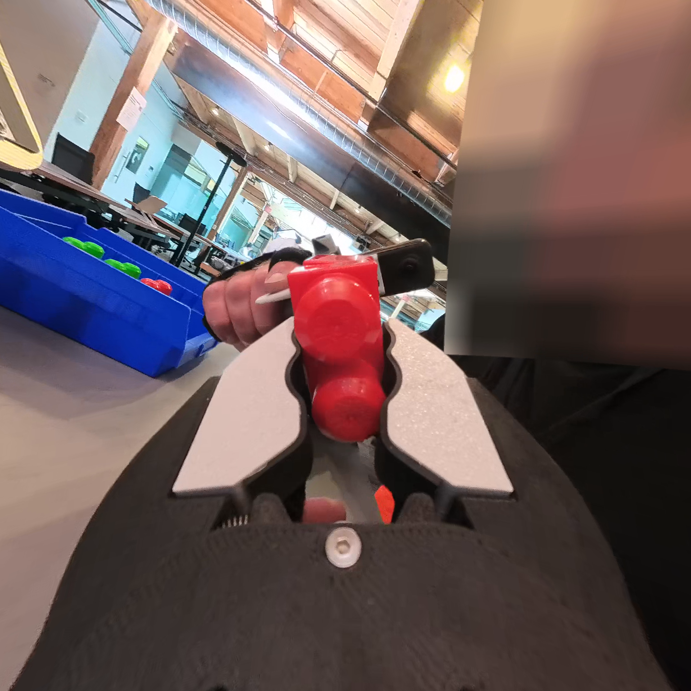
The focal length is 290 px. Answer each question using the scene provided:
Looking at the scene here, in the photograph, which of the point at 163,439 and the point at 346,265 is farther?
the point at 346,265

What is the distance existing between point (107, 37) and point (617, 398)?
7.29 meters

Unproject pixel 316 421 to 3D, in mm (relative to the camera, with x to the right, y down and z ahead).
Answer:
(-10, 27, 103)

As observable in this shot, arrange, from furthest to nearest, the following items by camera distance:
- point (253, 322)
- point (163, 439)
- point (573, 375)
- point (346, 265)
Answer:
point (573, 375) > point (253, 322) > point (346, 265) > point (163, 439)

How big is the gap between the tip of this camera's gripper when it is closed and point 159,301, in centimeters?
27.8

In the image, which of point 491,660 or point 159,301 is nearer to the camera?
point 491,660

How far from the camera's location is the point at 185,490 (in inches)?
2.41

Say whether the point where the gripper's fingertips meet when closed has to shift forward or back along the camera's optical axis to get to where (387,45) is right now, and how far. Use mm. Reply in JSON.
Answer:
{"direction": "forward", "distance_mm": 2380}

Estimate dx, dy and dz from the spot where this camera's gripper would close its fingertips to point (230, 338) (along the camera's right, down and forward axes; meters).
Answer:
(-0.091, 0.005, 0.086)

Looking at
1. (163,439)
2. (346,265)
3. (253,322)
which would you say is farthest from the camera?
(253,322)

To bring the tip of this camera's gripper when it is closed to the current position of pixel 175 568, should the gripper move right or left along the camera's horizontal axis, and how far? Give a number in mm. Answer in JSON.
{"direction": "left", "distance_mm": 27}

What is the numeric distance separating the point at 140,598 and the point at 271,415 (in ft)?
0.14

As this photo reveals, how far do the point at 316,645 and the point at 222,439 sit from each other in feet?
0.15

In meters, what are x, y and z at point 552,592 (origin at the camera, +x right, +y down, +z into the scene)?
(0.032, 0.038, 0.044)

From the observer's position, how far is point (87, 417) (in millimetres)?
248

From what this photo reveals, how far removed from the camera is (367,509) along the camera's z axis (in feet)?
1.13

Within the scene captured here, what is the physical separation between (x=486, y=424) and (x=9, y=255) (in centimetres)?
46.8

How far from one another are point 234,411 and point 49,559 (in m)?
0.17

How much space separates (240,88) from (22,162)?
4.79 m

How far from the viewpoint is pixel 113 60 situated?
4577 mm

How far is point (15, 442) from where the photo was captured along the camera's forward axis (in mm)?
197

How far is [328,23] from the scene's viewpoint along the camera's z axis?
10.184ft

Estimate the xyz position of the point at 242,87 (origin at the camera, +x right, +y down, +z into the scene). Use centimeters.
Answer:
(-131.8, -330.8, 371.9)

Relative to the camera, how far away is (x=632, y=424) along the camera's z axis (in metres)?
0.21

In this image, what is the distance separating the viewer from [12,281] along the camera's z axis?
0.31 metres

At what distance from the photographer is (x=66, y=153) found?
9.089 ft

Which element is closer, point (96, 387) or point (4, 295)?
point (96, 387)
